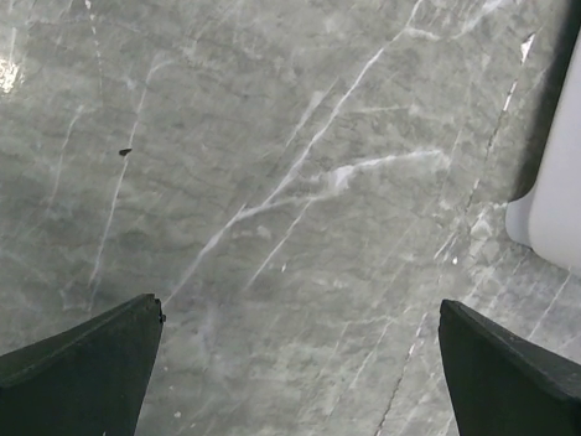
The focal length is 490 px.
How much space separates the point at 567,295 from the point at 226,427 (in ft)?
1.161

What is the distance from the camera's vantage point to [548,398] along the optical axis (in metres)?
0.074

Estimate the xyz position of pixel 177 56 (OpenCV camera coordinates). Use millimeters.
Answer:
(-47, -68, 212)

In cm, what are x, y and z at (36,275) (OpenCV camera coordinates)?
(-9.9, 2.3, 19.2)

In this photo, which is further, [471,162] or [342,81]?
[471,162]

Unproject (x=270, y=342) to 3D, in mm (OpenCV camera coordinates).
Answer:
(-10, 67, 258)

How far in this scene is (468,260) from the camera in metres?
0.344

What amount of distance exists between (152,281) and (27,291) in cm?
4.9

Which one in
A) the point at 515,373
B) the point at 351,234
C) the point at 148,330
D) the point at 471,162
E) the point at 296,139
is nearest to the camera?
the point at 515,373

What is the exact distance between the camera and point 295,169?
0.252 meters

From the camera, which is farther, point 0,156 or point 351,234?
point 351,234

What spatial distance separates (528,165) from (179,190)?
0.279 meters

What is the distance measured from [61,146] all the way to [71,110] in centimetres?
1.4

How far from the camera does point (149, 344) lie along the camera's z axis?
0.139m

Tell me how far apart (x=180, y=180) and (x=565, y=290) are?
38.3 centimetres

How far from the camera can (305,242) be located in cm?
26.1

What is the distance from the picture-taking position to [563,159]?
32.5 cm

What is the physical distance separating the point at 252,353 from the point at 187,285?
0.054 meters

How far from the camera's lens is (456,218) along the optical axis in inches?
12.95

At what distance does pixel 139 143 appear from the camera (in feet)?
0.681

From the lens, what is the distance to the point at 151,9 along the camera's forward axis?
204 millimetres

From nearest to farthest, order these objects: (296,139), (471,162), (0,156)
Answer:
(0,156) → (296,139) → (471,162)
